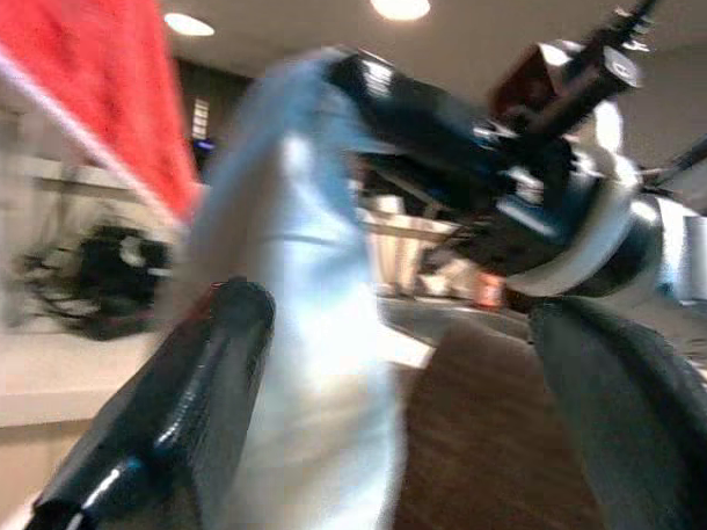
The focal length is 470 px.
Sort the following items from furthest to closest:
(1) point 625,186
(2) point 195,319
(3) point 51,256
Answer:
(3) point 51,256
(1) point 625,186
(2) point 195,319

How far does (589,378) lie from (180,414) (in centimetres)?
6.4

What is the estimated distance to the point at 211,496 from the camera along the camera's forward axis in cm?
6.8

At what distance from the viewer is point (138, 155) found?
1.484 feet

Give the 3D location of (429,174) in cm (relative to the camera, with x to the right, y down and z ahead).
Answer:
(2.8, -3.4, 17.6)

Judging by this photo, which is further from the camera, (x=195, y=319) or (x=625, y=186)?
(x=625, y=186)

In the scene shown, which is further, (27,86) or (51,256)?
(51,256)

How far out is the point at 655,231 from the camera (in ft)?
0.553

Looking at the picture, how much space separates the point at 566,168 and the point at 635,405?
4.61 inches

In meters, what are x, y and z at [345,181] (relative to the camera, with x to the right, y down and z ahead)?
(-0.003, -0.030, 0.172)

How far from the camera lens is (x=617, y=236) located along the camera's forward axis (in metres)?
0.164

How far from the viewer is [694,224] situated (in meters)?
0.173

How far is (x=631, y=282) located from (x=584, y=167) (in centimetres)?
4.8

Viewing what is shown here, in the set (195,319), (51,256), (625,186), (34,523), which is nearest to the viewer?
(34,523)

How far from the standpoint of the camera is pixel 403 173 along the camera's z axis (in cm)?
18.0

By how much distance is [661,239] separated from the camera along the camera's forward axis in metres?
0.168

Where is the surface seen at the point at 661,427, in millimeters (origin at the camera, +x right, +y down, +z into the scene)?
(41, 22, 62)

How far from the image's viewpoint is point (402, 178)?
181 millimetres

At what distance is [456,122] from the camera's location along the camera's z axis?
0.164 m

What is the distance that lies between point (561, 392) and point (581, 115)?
4.19 inches

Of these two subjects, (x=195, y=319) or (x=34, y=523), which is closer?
(x=34, y=523)

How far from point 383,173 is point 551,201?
6.3 cm
